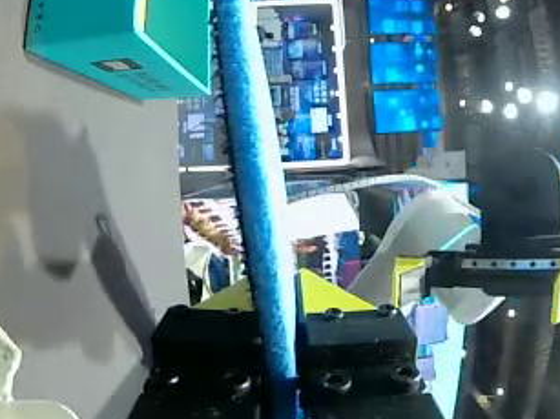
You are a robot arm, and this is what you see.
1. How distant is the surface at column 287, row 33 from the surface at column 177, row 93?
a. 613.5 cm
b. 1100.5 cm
a.
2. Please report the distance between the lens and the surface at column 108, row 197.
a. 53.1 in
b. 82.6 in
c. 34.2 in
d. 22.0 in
d.
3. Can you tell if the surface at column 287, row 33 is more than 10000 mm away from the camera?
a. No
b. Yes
a.
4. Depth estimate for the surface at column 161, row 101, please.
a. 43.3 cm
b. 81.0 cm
b.
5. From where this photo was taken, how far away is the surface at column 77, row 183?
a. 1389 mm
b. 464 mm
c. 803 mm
b.
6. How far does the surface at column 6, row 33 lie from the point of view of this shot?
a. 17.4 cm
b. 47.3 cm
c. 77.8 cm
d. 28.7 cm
d.
